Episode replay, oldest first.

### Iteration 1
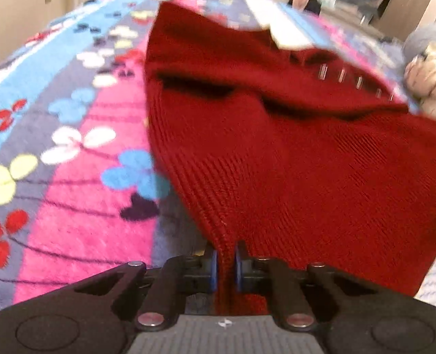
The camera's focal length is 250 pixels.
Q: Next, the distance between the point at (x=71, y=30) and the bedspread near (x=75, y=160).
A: roughly 45.0 cm
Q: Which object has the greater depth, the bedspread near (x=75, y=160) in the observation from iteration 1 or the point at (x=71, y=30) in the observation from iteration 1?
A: the point at (x=71, y=30) in the observation from iteration 1

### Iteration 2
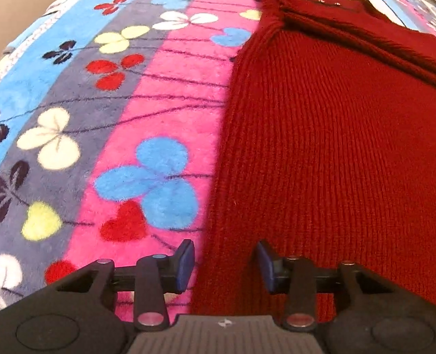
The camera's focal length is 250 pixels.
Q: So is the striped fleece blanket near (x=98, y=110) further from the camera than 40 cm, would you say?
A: no
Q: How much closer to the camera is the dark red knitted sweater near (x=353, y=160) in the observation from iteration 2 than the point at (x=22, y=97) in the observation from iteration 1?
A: 8.1 cm
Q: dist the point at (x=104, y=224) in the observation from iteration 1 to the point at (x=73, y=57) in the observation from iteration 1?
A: roughly 36.5 cm

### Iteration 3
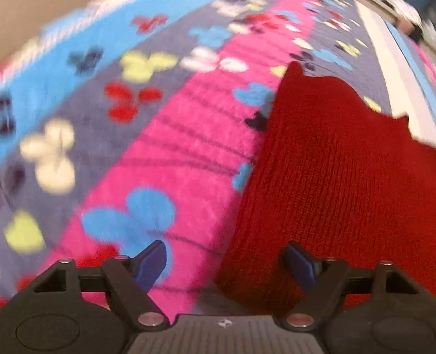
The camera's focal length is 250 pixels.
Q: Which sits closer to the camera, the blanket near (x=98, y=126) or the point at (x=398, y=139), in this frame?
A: the blanket near (x=98, y=126)
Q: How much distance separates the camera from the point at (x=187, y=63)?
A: roughly 30.2 cm
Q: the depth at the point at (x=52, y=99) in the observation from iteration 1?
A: roughly 29.8 cm
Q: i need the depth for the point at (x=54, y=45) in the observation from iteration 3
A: roughly 26.6 cm
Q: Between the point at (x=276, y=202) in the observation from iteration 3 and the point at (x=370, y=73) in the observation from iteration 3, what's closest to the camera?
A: the point at (x=276, y=202) in the observation from iteration 3
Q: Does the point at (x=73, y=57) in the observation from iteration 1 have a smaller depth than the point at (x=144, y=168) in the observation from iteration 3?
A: no
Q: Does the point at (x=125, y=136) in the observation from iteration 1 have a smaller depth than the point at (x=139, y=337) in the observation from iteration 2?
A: no
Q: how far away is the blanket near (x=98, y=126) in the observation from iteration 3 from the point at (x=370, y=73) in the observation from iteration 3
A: roughly 56.8 cm
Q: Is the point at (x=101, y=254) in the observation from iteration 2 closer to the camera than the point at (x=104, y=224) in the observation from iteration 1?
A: yes
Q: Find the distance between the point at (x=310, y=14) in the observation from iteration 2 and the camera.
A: roughly 28.6 cm
